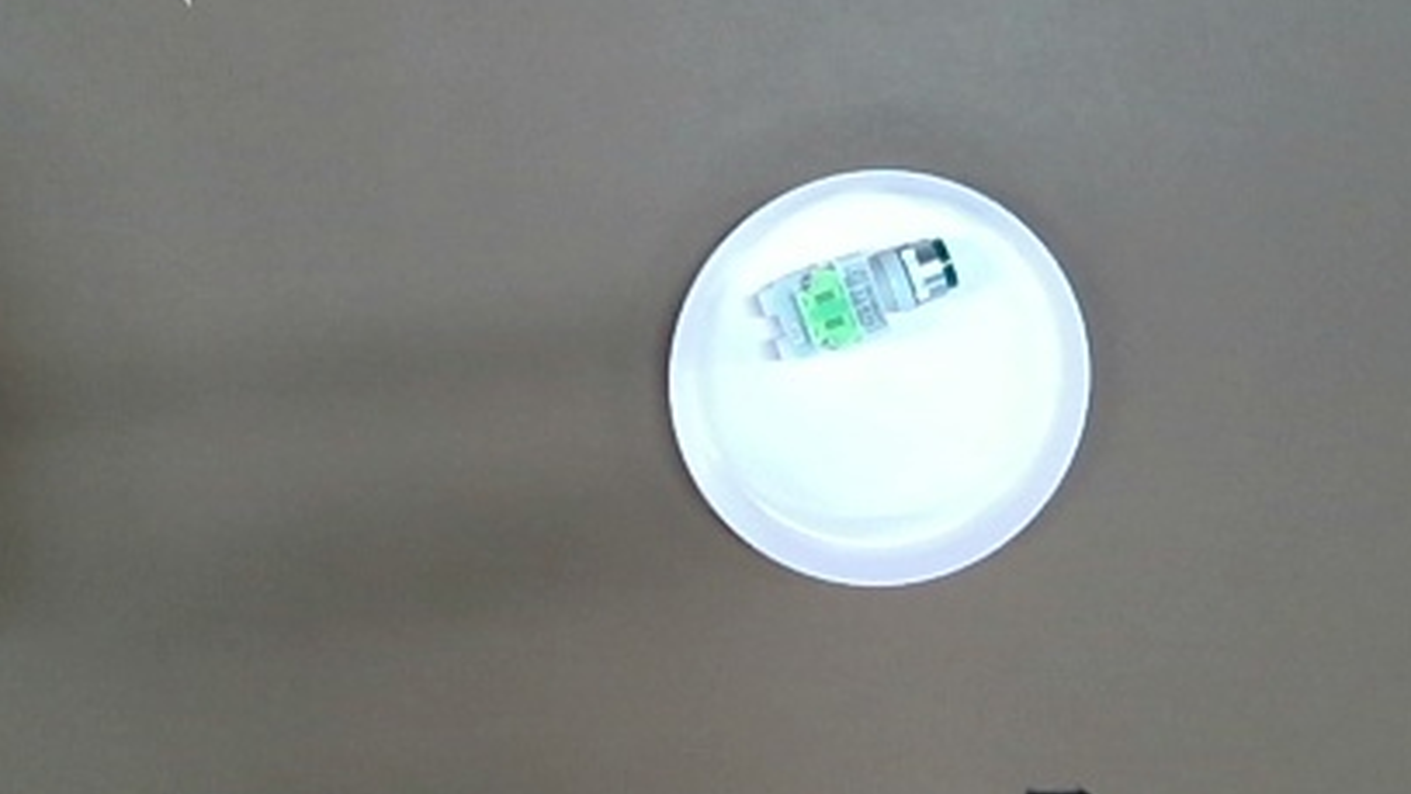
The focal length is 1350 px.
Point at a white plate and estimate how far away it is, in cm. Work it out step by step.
Location: (885, 462)
Edge pixels: (731, 527), (1028, 230)
Span in pixels = √((1028 - 731)² + (527 - 230)²) = 420 px
True span ≈ 18.5 cm
Distance from the camera = focal length · true span / span in pixels = 1350 · 18.5 / 420 = 59.5 cm
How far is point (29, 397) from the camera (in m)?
0.606
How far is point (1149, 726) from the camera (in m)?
0.626
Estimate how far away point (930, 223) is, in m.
0.592
